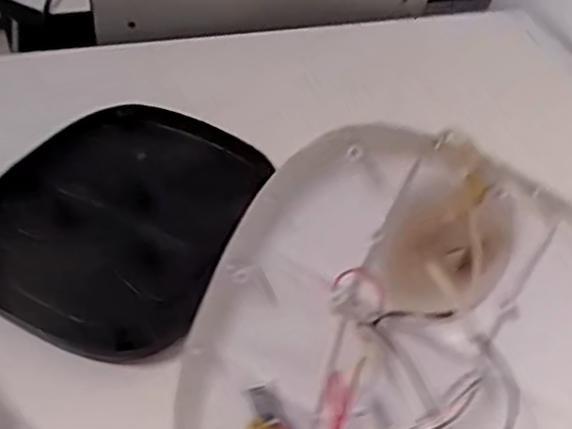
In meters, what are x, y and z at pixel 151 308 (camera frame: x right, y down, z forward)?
(-0.088, 0.062, 0.443)

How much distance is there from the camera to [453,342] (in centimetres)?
34.3

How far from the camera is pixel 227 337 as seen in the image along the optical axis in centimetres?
35.1

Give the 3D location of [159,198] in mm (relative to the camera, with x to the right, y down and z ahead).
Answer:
(-94, -12, 501)

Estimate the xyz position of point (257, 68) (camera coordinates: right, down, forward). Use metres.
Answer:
(-0.029, -0.149, 0.684)

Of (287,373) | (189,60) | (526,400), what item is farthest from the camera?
(189,60)

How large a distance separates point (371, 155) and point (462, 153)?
4.4 centimetres

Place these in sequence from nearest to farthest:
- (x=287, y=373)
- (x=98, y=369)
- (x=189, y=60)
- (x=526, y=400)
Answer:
(x=526, y=400), (x=287, y=373), (x=98, y=369), (x=189, y=60)

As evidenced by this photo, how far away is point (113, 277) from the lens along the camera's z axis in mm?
457

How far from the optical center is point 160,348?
41.8 centimetres

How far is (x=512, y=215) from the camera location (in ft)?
1.065

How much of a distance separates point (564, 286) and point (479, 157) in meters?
0.075

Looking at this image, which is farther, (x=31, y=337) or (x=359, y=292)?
(x=31, y=337)

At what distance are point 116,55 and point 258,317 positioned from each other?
1.320 feet

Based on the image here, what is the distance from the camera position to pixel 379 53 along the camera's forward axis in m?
0.712

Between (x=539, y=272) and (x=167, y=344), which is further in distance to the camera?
(x=167, y=344)

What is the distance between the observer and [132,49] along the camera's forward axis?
651 mm

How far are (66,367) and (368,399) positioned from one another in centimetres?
19.3

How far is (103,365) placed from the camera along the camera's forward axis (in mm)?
419

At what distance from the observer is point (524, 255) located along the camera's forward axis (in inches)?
12.82

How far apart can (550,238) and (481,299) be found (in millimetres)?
49

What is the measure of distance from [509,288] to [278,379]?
0.417 ft

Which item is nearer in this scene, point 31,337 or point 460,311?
point 460,311
